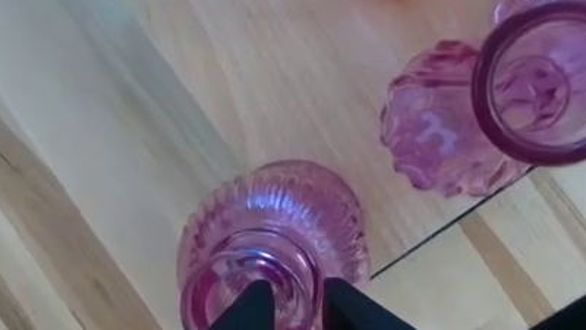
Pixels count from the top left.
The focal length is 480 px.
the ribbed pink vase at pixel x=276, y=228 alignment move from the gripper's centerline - 5 millimetres to the left, 11 millimetres up
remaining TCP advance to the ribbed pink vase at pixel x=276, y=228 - 15 millimetres
